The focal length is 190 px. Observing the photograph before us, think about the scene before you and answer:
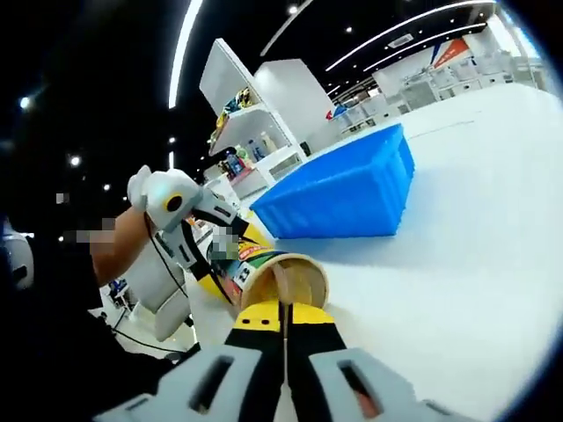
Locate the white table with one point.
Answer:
[457,264]

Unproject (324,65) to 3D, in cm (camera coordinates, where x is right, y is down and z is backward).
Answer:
(93.2, -412.9, -397.3)

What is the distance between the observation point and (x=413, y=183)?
0.21 metres

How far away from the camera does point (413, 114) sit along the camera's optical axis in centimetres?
61.2

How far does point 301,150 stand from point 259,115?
406 millimetres

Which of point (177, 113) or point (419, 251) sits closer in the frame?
point (419, 251)

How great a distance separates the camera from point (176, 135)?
3500mm

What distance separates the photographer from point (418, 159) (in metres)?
0.26

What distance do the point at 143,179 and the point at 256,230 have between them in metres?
0.17

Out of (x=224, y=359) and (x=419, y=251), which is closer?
(x=224, y=359)

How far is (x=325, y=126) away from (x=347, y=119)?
461 millimetres

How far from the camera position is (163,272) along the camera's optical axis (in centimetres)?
116.2

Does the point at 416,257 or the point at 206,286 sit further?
the point at 206,286

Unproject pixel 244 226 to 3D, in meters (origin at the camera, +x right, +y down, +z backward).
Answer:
(-0.063, 0.020, -0.243)

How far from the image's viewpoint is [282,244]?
292mm

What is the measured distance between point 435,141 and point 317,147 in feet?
6.76

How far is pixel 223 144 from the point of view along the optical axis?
1.47m

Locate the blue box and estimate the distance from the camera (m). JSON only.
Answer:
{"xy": [339, 198], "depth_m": 0.171}

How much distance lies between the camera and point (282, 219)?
10.33 inches
